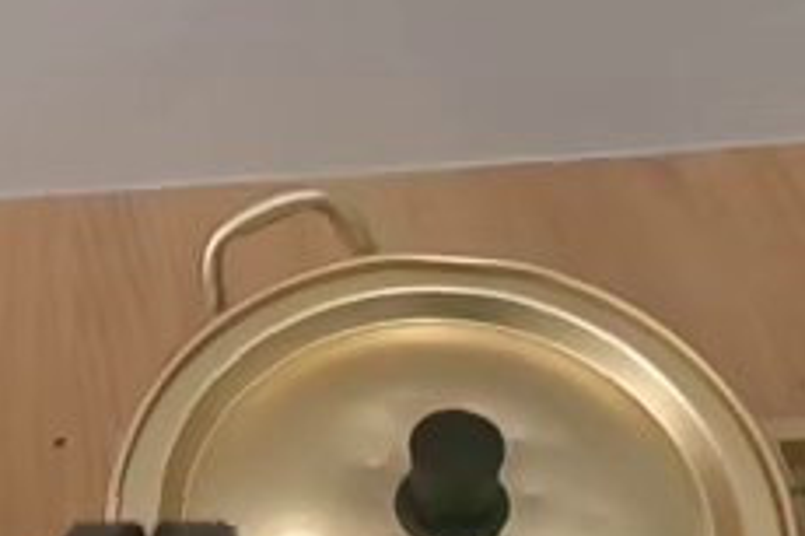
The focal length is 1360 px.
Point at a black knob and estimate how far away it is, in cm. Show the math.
Position in the image: (456, 506)
Endpoints: (404, 481), (498, 481)
Apparent span = 498 - 404 = 94 px
Actual span ~ 2.2 cm
Depth = focal length * actual span / apparent span = 1360 * 2.2 / 94 = 31.8 cm
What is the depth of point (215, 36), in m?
0.482
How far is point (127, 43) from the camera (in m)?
0.482
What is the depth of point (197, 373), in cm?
37.2
